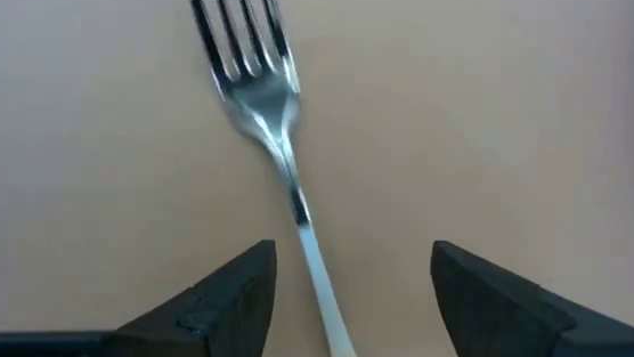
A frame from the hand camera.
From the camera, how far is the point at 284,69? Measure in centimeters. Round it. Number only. 12
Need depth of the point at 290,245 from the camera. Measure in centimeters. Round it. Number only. 12
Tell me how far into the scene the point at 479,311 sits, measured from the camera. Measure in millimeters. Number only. 78
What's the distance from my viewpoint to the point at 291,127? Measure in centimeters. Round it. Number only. 12
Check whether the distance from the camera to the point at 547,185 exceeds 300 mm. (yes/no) no
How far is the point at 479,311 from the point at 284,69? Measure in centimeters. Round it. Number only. 9
